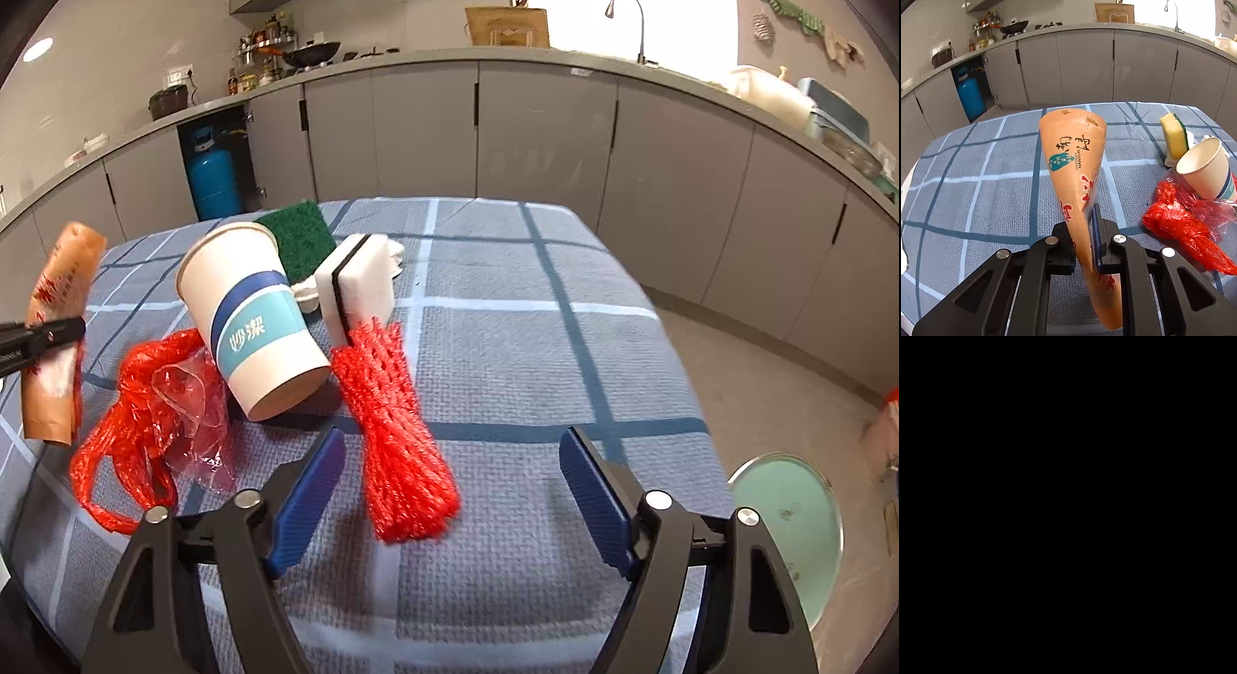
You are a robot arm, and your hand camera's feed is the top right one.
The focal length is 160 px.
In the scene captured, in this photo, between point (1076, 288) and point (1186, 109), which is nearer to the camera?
point (1076, 288)

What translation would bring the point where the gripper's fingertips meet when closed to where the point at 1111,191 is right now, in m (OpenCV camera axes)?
(0.044, -0.005, 0.071)

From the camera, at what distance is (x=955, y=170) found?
268mm

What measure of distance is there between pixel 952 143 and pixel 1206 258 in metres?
0.541

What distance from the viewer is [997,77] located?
134.3cm

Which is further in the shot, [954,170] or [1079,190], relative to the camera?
[954,170]

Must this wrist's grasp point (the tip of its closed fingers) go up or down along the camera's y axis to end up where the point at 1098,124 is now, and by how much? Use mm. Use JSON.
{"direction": "up", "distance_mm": 64}

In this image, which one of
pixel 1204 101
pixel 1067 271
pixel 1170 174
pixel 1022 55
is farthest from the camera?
pixel 1022 55

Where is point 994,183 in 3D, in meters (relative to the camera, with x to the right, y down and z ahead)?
(-0.121, 0.025, 0.237)

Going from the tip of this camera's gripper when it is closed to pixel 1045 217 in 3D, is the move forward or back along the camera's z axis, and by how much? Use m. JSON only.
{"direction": "forward", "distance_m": 0.060}

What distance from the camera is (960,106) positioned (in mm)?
1168

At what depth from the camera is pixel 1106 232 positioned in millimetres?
85

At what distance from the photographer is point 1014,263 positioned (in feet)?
0.220

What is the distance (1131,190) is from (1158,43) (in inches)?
41.68

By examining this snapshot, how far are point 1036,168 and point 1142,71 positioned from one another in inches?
41.47

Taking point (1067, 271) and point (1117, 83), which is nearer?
point (1067, 271)

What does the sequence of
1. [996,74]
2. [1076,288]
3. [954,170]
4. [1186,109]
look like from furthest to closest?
[996,74]
[1186,109]
[954,170]
[1076,288]

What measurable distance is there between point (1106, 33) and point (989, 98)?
1.446m

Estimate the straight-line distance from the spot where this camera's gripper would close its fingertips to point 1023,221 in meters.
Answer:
0.096

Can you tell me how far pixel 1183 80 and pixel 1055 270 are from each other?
1223mm

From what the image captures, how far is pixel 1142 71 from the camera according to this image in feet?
2.831

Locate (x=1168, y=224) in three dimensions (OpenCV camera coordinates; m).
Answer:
(0.095, 0.054, 0.125)

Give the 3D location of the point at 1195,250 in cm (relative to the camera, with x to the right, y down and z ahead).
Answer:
(11.8, 8.0, 10.1)

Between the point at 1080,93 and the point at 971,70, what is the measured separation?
1.260 meters

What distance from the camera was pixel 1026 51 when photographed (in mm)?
1049

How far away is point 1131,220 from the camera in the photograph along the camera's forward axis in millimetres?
169

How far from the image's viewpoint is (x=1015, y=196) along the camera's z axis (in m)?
0.217
